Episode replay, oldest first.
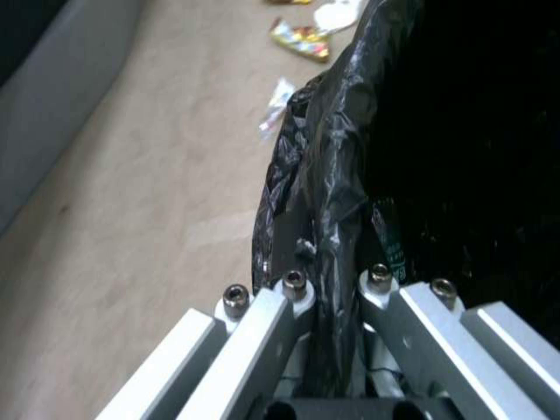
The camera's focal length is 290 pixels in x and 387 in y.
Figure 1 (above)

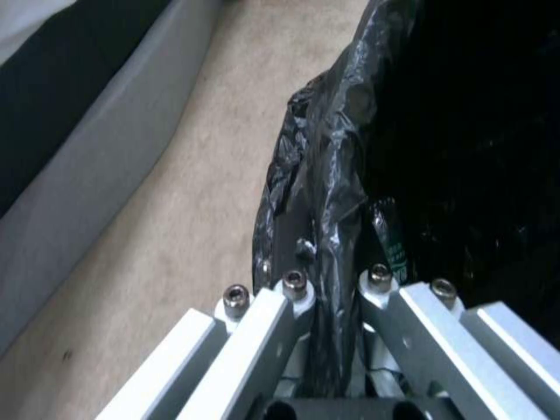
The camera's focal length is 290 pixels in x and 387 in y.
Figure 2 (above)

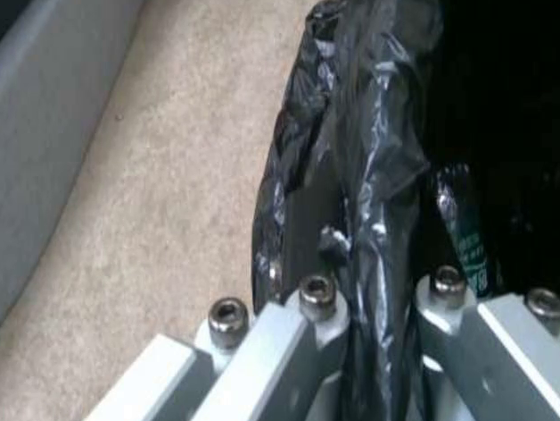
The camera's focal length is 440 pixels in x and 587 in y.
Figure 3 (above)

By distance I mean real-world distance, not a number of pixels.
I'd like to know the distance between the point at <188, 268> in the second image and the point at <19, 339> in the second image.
37.2 cm
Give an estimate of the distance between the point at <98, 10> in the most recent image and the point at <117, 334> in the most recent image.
44.7 cm
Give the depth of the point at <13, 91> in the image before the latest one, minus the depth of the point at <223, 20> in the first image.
-45.7 cm
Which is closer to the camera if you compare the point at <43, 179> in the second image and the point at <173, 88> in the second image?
the point at <43, 179> in the second image
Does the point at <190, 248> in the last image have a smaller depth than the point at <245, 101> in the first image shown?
yes
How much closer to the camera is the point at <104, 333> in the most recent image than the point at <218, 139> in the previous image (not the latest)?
19.9 cm
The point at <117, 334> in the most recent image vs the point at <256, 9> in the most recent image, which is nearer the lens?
the point at <117, 334> in the most recent image
